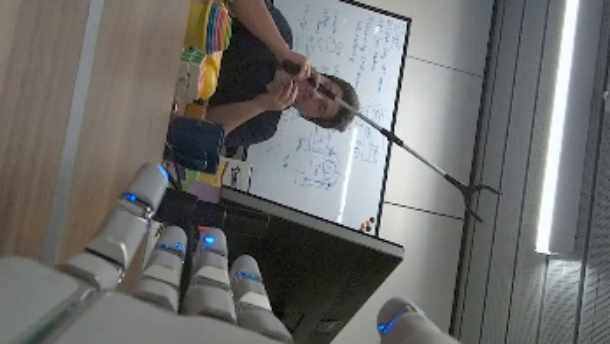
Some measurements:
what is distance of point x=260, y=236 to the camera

60.8 centimetres.

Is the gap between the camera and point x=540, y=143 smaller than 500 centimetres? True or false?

True.

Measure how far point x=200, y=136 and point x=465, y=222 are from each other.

216.3 centimetres.

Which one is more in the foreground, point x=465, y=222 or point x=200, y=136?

Point x=200, y=136.

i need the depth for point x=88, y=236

28.6 centimetres.

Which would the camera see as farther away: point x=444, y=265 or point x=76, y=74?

Point x=444, y=265.

